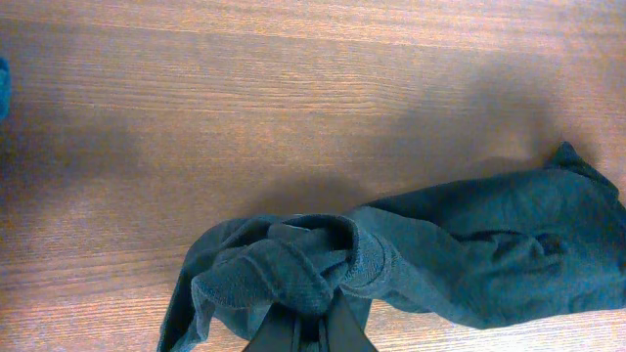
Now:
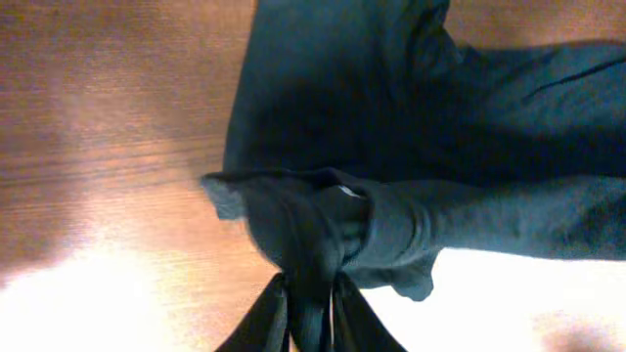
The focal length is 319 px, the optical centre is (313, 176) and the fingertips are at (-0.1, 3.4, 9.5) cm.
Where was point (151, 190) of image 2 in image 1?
[92, 298]
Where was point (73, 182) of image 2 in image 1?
[27, 289]
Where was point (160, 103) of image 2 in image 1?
[122, 222]
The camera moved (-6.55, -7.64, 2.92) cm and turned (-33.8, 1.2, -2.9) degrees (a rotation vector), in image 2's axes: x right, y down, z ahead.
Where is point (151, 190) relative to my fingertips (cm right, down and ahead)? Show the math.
In image 1: (92, 298)
Lens distortion: small
Without the rotation = (92, 298) rotated by (33.8, -1.2, 2.9) degrees = (88, 92)
Disparity in y = 92 − 190 = -98 px
Pixels from centre = 92 − 176 = -84 px
Depth = (focal length × move down − pixels from centre × move ahead) / disparity = (319 × (-7.64) − (-84) × 2.92) / (-98) = (-2437.16 − (-245.28)) / (-98) = -2191.88 / (-98) = 22.4 cm
Right of the camera = (x − centre x) × depth / focal length = (151 − 313) × 22.4 / 319 = -11.4 cm
Down from the camera = (y − centre y) × depth / focal length = (190 − 176) × 22.4 / 319 = 1.0 cm
From the fingertips = (right, down, depth) − fingertips = (-11.4, 1.0, 22.4) − (-0.1, 3.4, 9.5) = (-11.3, -2.4, 12.9) cm
Is that point where the fingertips would close? no
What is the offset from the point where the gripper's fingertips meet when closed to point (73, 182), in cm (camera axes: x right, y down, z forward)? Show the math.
In image 1: (27, 289)
Lens distortion: small
Without the rotation = (27, 289) rotated by (33.8, -1.2, 2.9) degrees = (19, 80)
Disparity in y = 80 − 182 = -102 px
Pixels from centre = 80 − 176 = -96 px
Depth = (focal length × move down − pixels from centre × move ahead) / disparity = (319 × (-7.64) − (-96) × 2.92) / (-102) = (-2437.16 − (-280.32)) / (-102) = -2156.84 / (-102) = 21.1 cm
Right of the camera ≈ -16.1 cm
Down from the camera ≈ 0.4 cm
From the fingertips = (right, down, depth) − fingertips = (-16.1, 0.4, 21.1) − (-0.1, 3.4, 9.5) = (-16.0, -3.0, 11.6) cm
Is that point where the fingertips would close? no
